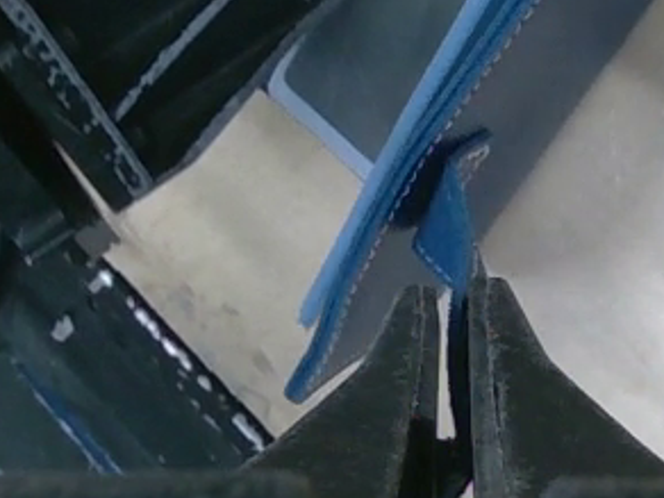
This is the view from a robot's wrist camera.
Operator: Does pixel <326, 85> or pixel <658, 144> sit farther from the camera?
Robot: Pixel <326, 85>
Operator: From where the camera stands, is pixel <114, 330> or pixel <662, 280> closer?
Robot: Pixel <662, 280>
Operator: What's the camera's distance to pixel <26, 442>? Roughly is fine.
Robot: 15 inches
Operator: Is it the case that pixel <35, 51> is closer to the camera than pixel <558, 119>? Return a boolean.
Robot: True
